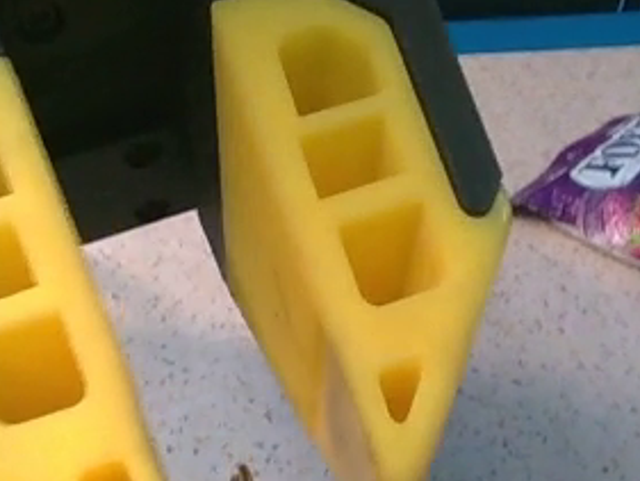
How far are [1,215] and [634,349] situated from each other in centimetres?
37.6

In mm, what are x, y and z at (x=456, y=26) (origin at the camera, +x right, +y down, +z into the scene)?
(101, -160, 701)

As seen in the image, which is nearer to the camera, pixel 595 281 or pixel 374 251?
pixel 374 251

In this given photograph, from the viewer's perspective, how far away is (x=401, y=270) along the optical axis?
0.109m

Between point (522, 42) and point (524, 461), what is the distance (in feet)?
1.323

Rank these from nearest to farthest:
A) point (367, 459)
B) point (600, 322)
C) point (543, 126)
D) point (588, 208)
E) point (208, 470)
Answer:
point (367, 459)
point (208, 470)
point (600, 322)
point (588, 208)
point (543, 126)

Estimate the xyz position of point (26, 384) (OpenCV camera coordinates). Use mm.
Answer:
(-32, 15, 93)

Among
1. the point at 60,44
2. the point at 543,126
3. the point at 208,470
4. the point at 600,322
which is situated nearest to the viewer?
the point at 60,44

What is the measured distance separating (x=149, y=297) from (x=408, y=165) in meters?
0.337

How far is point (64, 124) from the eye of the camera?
13.6 centimetres

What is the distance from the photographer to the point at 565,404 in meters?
0.390

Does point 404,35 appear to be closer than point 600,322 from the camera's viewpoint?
Yes

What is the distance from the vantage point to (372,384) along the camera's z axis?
9.6cm

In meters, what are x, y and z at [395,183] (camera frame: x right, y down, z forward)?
(0.008, -0.006, 0.105)

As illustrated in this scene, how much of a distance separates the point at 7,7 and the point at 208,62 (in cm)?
2.7

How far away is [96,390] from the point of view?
0.292 ft

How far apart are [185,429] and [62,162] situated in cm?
24.1

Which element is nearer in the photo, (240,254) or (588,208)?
(240,254)

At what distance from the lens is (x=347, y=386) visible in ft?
0.321

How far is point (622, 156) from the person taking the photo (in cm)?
49.5

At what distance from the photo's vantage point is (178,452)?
354 millimetres

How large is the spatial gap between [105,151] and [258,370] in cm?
26.1

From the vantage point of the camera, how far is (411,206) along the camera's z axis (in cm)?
10.4
